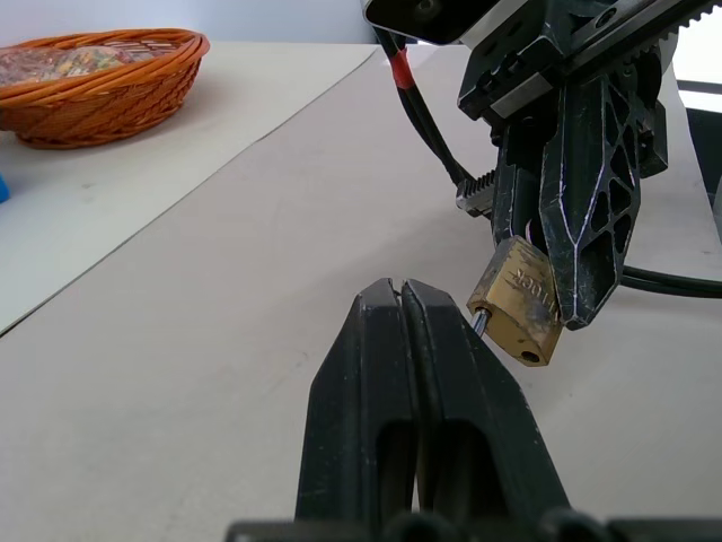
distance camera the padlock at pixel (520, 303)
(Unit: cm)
9.8 cm
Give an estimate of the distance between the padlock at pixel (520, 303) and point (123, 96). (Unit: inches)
17.5 in
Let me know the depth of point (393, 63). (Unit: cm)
17.2 cm
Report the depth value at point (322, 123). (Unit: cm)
44.1 cm
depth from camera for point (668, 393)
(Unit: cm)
18.2 cm
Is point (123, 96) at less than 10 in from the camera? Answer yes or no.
No
